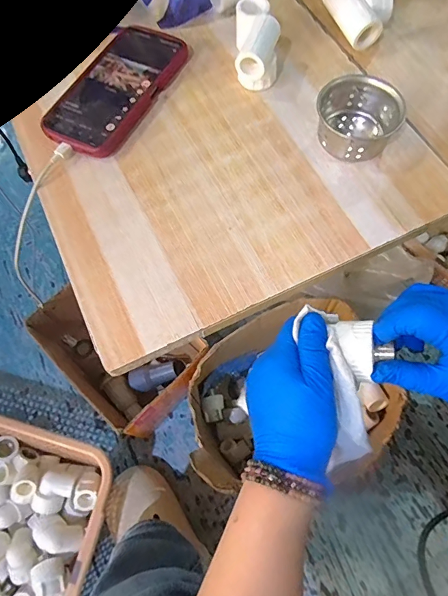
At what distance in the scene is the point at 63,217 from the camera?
368mm

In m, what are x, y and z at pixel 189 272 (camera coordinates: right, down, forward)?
(-0.029, -0.021, 0.341)

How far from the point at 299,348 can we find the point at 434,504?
1.882 feet

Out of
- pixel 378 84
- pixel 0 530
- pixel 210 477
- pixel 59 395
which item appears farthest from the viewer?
pixel 59 395

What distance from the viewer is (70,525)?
0.643 metres

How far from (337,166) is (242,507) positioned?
0.971ft

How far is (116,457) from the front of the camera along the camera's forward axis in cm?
73.5

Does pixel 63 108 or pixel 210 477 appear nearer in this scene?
pixel 63 108

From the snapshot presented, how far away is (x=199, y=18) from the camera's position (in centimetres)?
46.3

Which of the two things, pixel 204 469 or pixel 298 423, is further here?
pixel 204 469

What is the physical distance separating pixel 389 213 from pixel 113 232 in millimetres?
242

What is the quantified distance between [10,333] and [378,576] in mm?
803

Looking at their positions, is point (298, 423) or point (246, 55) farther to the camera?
point (246, 55)

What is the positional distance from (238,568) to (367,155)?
0.350 meters

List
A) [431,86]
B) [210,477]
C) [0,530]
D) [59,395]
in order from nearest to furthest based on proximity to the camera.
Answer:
[431,86]
[210,477]
[0,530]
[59,395]

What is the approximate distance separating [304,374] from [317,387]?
1.3 cm

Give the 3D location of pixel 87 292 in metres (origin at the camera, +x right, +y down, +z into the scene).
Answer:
(-0.113, -0.004, 0.338)

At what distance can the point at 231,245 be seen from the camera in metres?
0.350

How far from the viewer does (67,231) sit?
0.361 metres

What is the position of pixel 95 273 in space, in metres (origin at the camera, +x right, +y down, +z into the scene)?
(-0.108, -0.021, 0.344)

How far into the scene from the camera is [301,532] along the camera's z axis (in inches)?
10.06

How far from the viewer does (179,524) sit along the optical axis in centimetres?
65.5

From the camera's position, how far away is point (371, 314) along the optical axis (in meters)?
0.680
